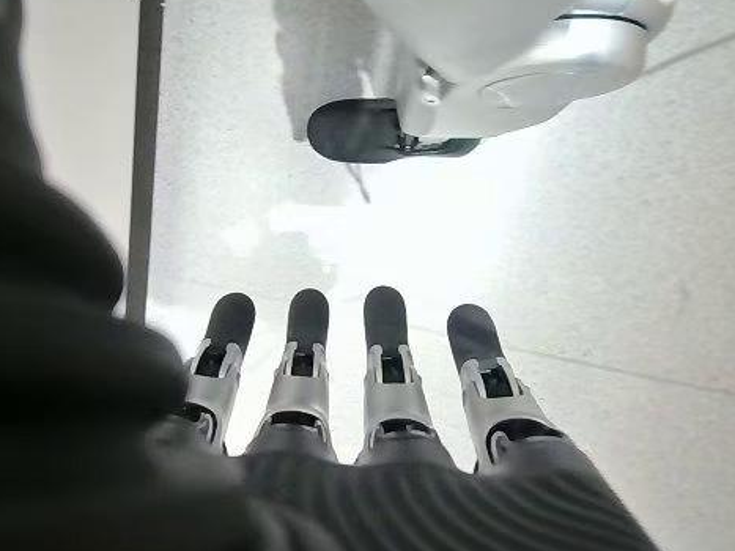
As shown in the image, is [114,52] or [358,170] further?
[358,170]

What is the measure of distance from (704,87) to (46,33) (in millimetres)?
595

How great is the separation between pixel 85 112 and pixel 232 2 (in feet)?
0.703

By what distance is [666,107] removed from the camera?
0.526m

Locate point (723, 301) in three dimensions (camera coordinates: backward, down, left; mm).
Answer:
(-557, 30, -380)

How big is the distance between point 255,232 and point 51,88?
257 millimetres

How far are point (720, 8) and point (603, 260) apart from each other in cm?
25.7

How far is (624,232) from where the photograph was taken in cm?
55.1

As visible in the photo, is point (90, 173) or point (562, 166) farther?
point (562, 166)

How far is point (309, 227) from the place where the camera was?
0.551 metres

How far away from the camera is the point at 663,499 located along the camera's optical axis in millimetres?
607

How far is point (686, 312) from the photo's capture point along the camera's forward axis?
0.562 metres

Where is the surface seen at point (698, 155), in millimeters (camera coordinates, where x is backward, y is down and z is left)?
(-533, -121, -333)

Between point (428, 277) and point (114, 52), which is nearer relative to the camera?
point (114, 52)

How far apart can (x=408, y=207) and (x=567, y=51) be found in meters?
0.335

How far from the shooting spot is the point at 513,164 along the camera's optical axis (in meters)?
0.540

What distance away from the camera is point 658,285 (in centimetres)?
55.9

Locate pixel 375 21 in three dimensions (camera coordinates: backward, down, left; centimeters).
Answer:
(-50.2, -25.8, -0.6)

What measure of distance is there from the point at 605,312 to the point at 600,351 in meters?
0.047

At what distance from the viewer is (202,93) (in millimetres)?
513

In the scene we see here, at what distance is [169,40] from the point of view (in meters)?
0.501
